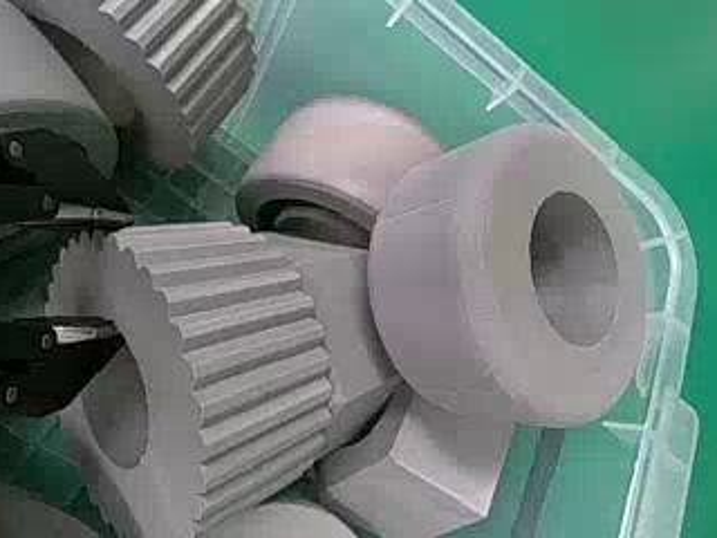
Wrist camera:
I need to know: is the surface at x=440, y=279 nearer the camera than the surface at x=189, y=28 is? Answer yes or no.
yes
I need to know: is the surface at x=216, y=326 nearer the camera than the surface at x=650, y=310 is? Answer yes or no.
yes
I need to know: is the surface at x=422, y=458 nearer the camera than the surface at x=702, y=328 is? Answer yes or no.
yes
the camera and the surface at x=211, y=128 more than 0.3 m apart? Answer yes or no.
no
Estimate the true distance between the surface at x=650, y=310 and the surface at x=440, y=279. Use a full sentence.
The surface at x=440, y=279 lies at a distance from the surface at x=650, y=310 of about 0.100 m.
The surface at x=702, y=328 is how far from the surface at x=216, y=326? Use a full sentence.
Between the surface at x=216, y=326 and the surface at x=702, y=328, the distance is 0.437 m.
